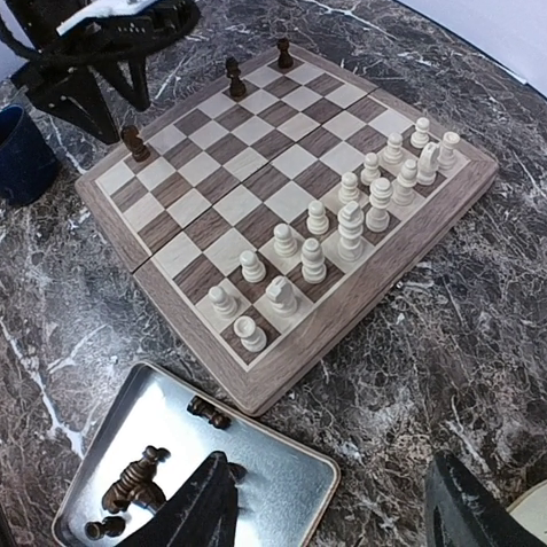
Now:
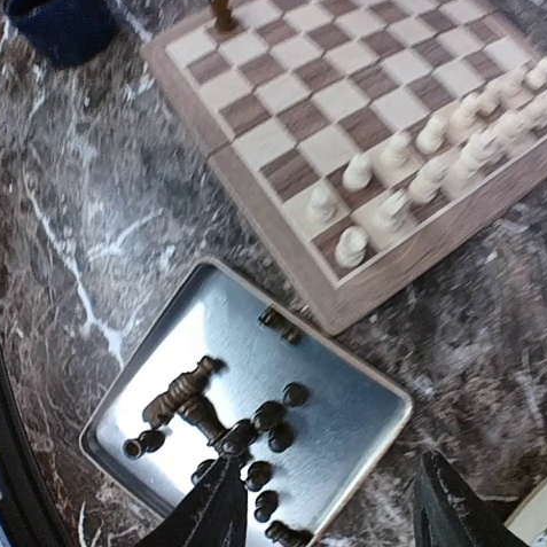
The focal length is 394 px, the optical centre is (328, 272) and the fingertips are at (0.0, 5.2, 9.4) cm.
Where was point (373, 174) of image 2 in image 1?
[268, 266]
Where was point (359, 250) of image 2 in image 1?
[251, 336]
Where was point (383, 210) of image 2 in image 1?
[269, 297]
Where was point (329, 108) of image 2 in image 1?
[229, 213]
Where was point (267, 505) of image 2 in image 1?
out of view
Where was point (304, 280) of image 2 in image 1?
[217, 369]
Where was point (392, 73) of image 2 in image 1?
[282, 170]
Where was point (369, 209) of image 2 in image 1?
[265, 297]
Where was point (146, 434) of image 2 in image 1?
[107, 519]
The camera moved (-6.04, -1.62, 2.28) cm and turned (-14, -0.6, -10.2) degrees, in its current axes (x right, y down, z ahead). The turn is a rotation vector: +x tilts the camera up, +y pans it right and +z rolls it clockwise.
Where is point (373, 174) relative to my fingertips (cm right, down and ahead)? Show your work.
In image 1: (268, 266)
Lens distortion: small
Corrected for the turn = (268, 266) rotated by (14, 0.6, 10.2) degrees = (281, 157)
Disparity in x = 281 - 373 = -92 px
Pixels from centre = 281 - 328 = -47 px
Depth = (focal length * move right - pixels from centre * move ahead) / disparity = (394 * (-6.04) - (-47) * 2.28) / (-92) = (-2379.76 - (-107.16)) / (-92) = -2272.6 / (-92) = 24.7 cm
Right of the camera: about 2.9 cm
Down from the camera: about -6.3 cm
Offset = (right, down, depth) - fingertips = (2.9, -6.3, 24.7) - (0.0, 5.2, 9.4) = (2.9, -11.5, 15.3) cm
Would the fingertips close on that exact spot? no
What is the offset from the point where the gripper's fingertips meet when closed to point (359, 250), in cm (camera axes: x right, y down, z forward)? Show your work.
In image 1: (251, 336)
Lens distortion: small
Corrected for the turn = (251, 336) rotated by (14, 0.6, 10.2) degrees = (254, 225)
Disparity in x = 254 - 359 = -105 px
Pixels from centre = 254 - 328 = -74 px
Depth = (focal length * move right - pixels from centre * move ahead) / disparity = (394 * (-6.04) - (-74) * 2.28) / (-105) = (-2379.76 - (-168.72)) / (-105) = -2211.04 / (-105) = 21.1 cm
Right of the camera = (x - centre x) * depth / focal length = (359 - 328) * 21.1 / 394 = 1.7 cm
Down from the camera = (y - centre y) * depth / focal length = (250 - 272) * 21.1 / 394 = -1.2 cm
Offset = (right, down, depth) - fingertips = (1.7, -1.2, 21.1) - (0.0, 5.2, 9.4) = (1.7, -6.4, 11.7) cm
Would the fingertips close on that exact spot? no
